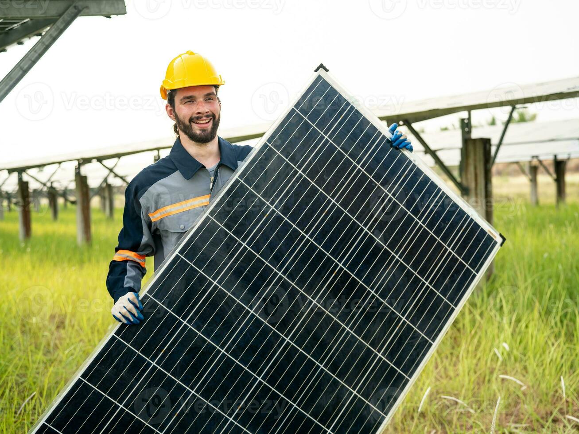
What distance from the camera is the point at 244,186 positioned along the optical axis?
3345 millimetres

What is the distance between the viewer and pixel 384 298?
140 inches

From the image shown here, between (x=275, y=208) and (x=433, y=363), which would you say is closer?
(x=275, y=208)

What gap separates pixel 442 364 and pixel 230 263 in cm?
414

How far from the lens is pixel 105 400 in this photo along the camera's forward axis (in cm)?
314

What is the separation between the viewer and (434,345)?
3.63 metres

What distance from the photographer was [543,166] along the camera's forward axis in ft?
66.4

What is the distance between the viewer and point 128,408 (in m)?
3.17

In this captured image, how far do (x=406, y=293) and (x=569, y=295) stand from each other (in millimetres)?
5214

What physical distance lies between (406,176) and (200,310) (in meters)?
1.66

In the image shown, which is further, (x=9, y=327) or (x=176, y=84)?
(x=9, y=327)

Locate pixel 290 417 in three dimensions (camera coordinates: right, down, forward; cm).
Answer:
(1, 128, 341)

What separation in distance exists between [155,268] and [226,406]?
118cm

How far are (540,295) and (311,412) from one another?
17.9 feet

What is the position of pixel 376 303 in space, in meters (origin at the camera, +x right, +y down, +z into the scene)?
(0.58, 0.57, 3.55)

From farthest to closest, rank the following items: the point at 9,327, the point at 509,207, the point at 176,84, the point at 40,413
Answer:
the point at 509,207
the point at 9,327
the point at 40,413
the point at 176,84

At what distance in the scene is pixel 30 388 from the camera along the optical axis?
6.26 m

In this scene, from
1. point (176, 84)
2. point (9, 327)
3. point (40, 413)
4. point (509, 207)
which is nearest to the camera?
point (176, 84)

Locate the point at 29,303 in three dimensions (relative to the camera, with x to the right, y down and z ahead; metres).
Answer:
(-4.34, 1.44, 9.03)

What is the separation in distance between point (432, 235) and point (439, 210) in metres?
0.19

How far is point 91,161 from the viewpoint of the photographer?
14507 millimetres

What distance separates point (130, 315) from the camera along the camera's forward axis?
3.13 m

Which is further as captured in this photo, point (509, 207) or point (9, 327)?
point (509, 207)
